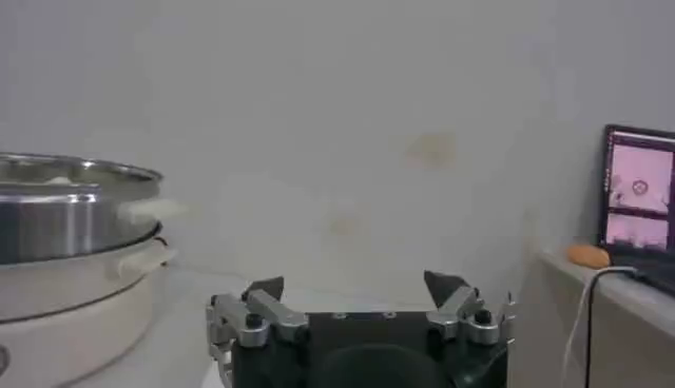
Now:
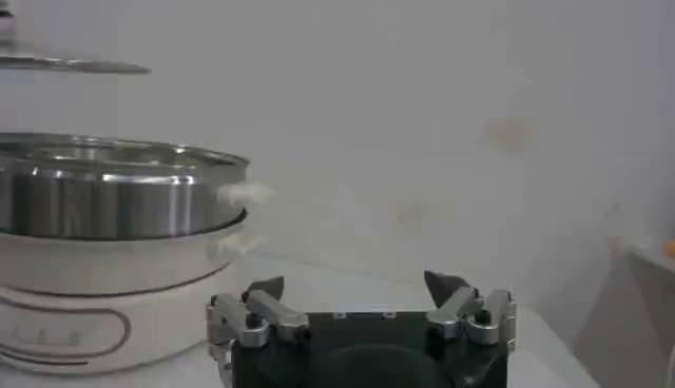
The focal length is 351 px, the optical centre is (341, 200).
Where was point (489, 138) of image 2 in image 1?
[413, 154]
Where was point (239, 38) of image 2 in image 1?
[168, 51]
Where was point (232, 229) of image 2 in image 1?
[140, 246]
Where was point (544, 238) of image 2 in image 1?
[466, 248]
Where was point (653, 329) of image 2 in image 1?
[561, 329]
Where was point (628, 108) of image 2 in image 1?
[533, 128]
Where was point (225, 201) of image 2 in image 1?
[126, 220]
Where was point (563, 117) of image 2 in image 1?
[478, 135]
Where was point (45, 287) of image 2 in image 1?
out of view
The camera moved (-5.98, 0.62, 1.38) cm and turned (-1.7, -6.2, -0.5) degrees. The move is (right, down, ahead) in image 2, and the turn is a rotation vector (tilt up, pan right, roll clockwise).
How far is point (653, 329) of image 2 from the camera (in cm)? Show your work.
Match in image 1: (561, 329)
Lens distortion: small
Without the rotation = (561, 329) rotated by (1.7, 6.2, 0.5) degrees = (614, 329)
Shift in x = 614 - 653 = -39 px
Pixels from centre = 614 - 341 = 273 px
Depth = (focal length * move right - pixels from centre * move ahead) / shift = (351 * (-5.98) - 273 * 1.38) / (-39) = (-2098.98 - 376.74) / (-39) = -2475.72 / (-39) = 63.5 cm
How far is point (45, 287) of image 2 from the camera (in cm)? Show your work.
Match in image 1: out of view, so can't triangulate
Depth: about 32.0 cm
